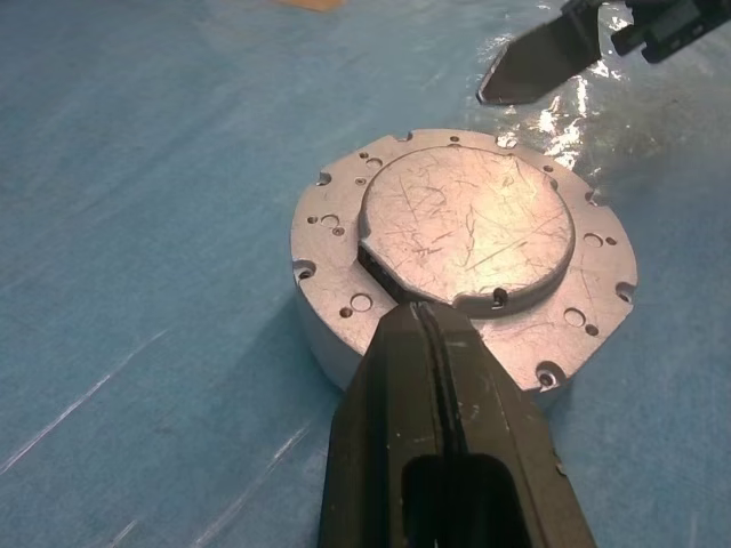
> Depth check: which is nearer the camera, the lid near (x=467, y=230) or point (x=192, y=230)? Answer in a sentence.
The closer one is the lid near (x=467, y=230).
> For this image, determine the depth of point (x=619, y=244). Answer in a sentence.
I'd estimate 5.0 inches.
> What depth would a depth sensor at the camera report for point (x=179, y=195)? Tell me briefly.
7.5 inches or so.
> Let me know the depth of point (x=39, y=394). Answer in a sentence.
Its depth is about 5.0 inches.
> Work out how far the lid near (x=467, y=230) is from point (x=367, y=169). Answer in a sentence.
It comes to 1.6 inches.
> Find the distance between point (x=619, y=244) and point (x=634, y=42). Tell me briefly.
Best guess: 4.9 inches.
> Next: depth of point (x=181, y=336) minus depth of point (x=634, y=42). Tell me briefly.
Approximately -2.0 inches.
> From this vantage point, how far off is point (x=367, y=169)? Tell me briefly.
About 5.5 inches.
